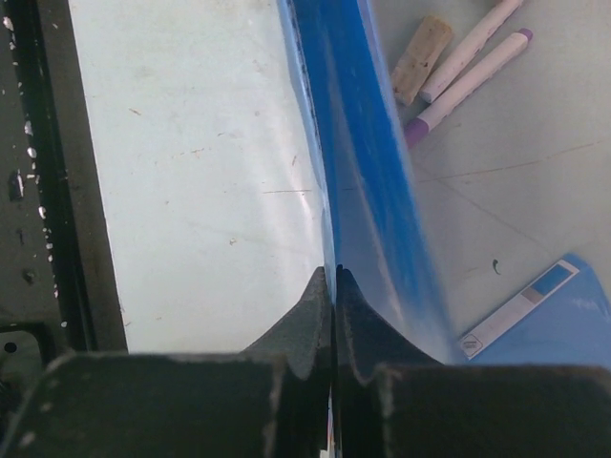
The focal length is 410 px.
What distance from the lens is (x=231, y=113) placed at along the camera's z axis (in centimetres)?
24.9

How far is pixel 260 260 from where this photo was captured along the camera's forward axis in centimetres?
26.5

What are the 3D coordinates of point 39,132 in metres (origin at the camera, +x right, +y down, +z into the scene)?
(-0.148, -0.054, 0.241)

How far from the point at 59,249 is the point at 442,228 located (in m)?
0.239

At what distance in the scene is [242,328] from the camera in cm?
27.0

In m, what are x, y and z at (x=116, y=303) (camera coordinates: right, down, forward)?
(-0.116, 0.046, 0.263)

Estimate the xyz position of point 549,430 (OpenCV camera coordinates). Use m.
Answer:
(0.018, 0.015, 0.029)

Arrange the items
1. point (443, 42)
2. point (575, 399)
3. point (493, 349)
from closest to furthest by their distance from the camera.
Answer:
1. point (575, 399)
2. point (443, 42)
3. point (493, 349)

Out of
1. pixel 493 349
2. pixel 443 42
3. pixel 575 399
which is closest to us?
pixel 575 399

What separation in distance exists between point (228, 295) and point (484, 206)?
0.182 m

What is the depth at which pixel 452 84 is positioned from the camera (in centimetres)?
25.8

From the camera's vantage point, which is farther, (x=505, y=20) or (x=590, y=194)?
(x=590, y=194)

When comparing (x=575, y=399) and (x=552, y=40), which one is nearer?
(x=575, y=399)

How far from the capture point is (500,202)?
0.277 meters

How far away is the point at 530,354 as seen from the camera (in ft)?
0.919

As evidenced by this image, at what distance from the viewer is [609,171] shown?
282 mm

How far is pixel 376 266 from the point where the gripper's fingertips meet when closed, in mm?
122

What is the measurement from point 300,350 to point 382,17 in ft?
0.771

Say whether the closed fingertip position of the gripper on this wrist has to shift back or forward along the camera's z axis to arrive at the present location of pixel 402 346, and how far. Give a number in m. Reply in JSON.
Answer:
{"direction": "back", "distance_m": 0.070}

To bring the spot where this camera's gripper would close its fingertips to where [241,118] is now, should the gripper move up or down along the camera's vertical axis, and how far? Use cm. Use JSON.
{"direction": "up", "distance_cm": 8.3}

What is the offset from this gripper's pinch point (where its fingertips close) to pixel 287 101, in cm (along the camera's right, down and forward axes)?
(-2.1, -9.4, 10.3)

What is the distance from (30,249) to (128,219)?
55 mm

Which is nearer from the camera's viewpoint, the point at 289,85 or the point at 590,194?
the point at 289,85

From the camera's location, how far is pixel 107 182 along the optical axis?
249mm

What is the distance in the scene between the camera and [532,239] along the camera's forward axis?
0.284 metres

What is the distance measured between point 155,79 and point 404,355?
0.226 m

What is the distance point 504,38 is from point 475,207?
0.369 ft
